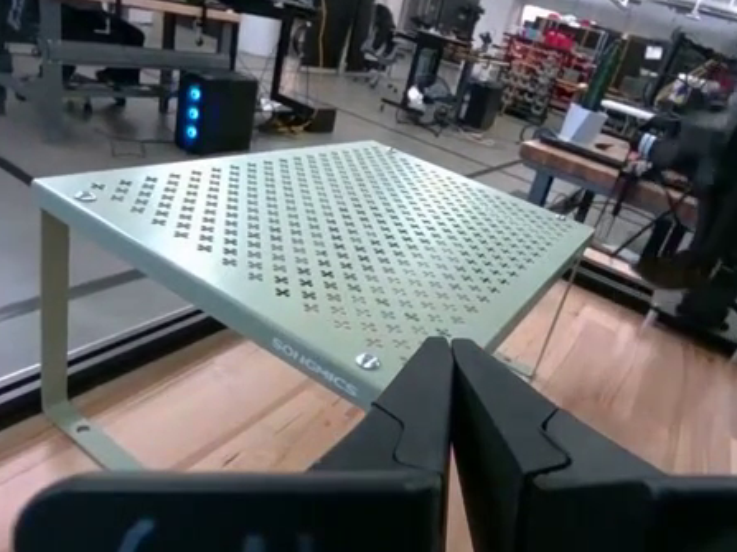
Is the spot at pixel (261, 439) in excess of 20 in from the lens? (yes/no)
no
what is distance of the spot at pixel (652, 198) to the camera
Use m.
1.456 m
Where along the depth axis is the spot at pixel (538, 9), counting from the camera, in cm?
424.9 cm
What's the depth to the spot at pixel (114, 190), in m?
0.281 m
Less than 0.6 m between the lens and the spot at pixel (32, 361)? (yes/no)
no
